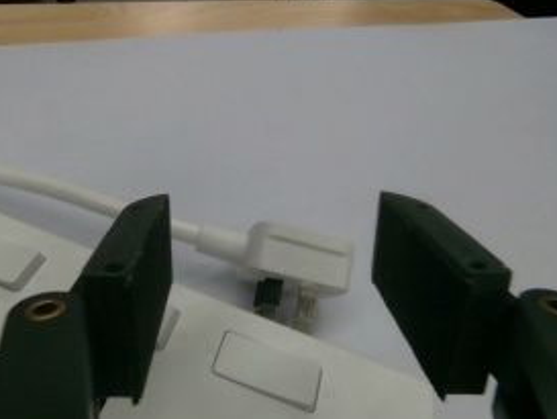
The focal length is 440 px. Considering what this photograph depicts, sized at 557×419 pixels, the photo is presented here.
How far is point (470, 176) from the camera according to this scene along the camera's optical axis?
10.31 inches

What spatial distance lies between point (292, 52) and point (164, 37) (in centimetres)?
9.0

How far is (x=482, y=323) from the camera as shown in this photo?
0.245 ft

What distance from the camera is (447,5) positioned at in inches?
20.41

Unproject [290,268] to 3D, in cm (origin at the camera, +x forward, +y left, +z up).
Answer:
(14.3, -0.3, -1.9)

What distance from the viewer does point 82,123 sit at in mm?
208

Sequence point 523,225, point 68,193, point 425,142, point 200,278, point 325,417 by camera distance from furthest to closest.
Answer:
point 425,142
point 523,225
point 200,278
point 68,193
point 325,417

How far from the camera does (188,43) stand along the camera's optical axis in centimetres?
28.5

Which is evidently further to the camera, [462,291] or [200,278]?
[200,278]

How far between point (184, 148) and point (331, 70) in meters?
0.139

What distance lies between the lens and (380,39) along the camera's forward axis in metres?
0.363

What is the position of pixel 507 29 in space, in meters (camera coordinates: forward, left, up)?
(0.457, -0.222, 0.177)

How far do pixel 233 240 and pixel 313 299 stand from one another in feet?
0.115

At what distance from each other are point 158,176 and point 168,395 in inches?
4.34

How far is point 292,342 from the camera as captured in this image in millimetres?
133

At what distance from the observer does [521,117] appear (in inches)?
12.99

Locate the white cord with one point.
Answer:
(3, 174)

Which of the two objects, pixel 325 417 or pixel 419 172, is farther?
pixel 419 172
